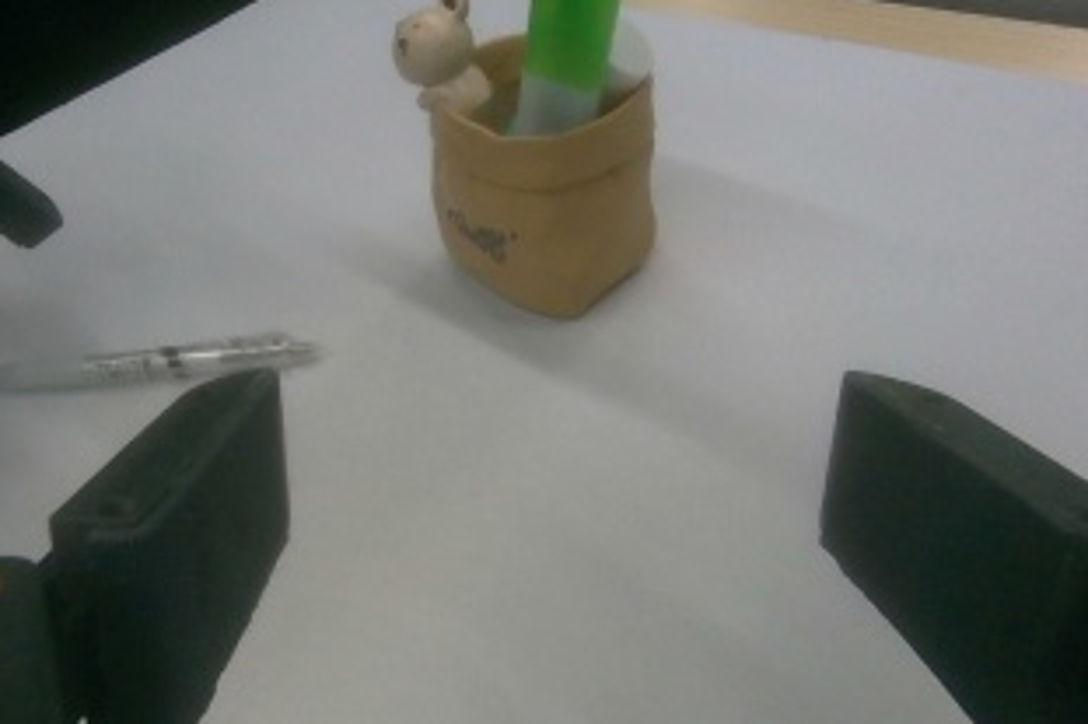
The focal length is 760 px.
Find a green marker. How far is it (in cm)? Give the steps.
Pixel: (571, 29)
Endpoints: (530, 32), (613, 44)
Apparent size = √((613 − 530)² + (44 − 32)²) = 84 px
Physical size ≈ 2.4 cm
Depth = focal length × physical size / apparent size = 760 × 2.4 / 84 = 21.7 cm
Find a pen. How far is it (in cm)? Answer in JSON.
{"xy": [152, 362], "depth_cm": 29.2}
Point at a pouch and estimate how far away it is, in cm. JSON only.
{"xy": [547, 204], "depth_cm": 24.6}
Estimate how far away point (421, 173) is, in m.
0.37
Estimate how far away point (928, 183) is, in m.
0.30
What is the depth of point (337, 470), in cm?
25.2
